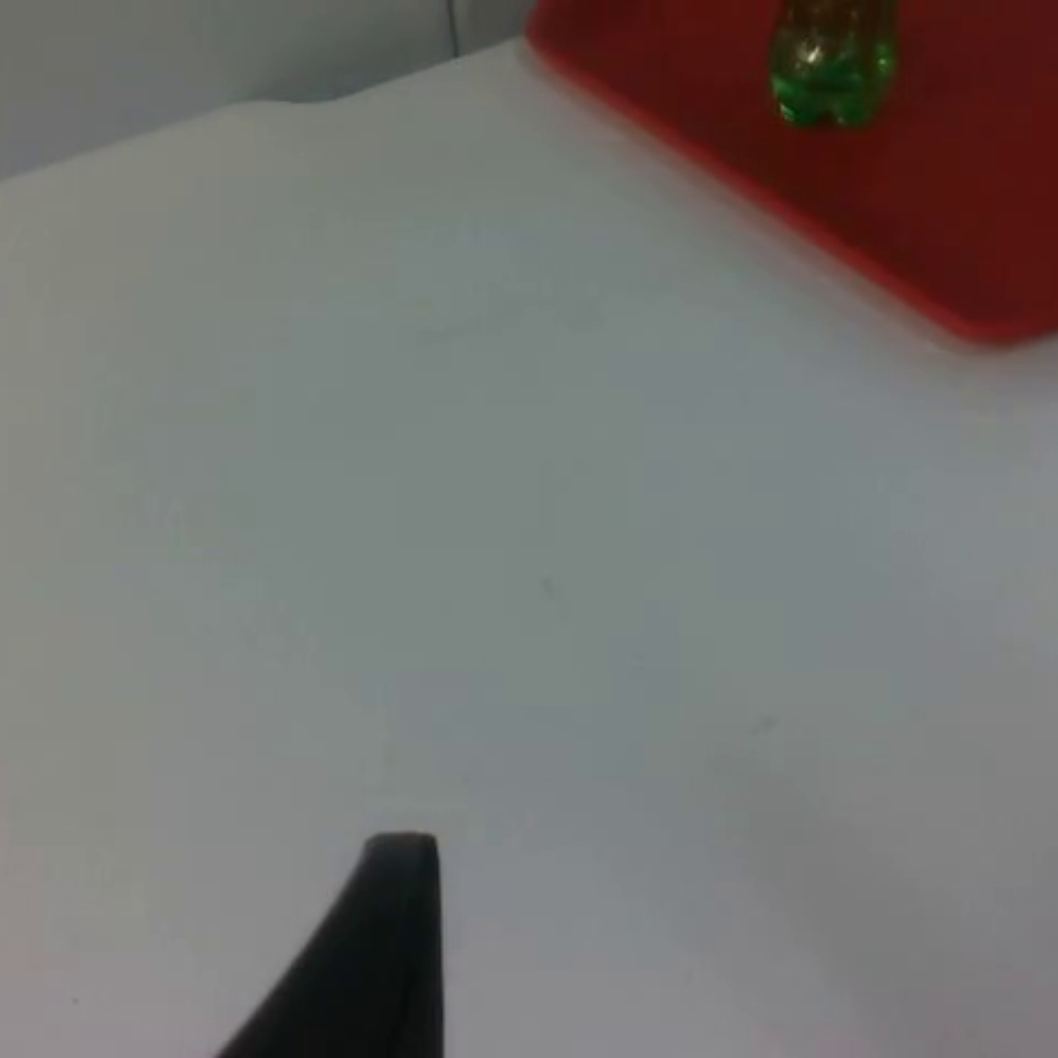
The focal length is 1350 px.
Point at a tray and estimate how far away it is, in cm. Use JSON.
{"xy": [1039, 197], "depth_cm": 62.3}
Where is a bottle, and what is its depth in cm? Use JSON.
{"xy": [829, 62], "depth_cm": 64.7}
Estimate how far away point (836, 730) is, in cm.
45.3
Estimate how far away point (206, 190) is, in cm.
69.4
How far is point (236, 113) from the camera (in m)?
0.739
